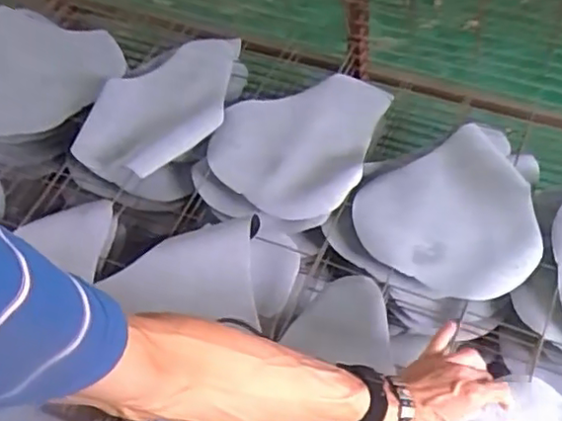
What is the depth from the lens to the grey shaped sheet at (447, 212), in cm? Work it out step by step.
Edges: (373, 258), (520, 173)
Physical span across the line of sight ≈ 22.2 cm
Span in the image = √((520 - 373)² + (258 - 173)²) = 170 px
Focal length ≈ 640 px
Depth = focal length × physical span / span in the image = 640 × 22.2 / 170 = 83.6 cm
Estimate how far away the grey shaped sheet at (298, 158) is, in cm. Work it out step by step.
Edges: (340, 74), (281, 221)
Physical span across the line of sight ≈ 22.8 cm
Span in the image = √((340 - 281)² + (221 - 74)²) = 158 px
Depth = focal length × physical span / span in the image = 640 × 22.8 / 158 = 92.4 cm
